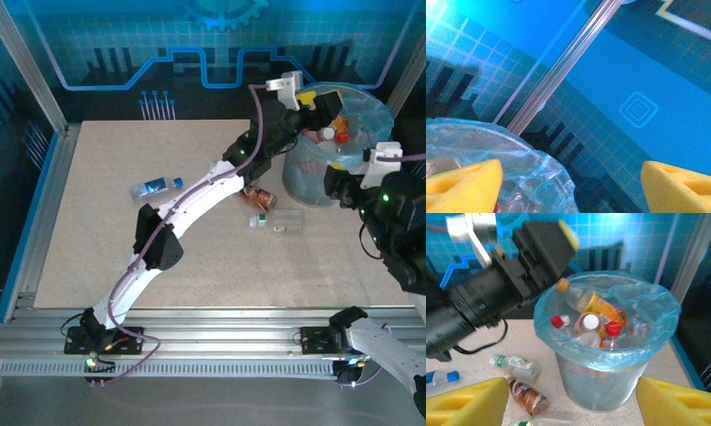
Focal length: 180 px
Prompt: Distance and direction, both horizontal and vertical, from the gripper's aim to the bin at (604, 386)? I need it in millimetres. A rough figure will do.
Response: 69 mm right / 203 mm down.

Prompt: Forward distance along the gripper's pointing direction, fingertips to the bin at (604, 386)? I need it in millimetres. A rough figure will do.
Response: About 190 mm.

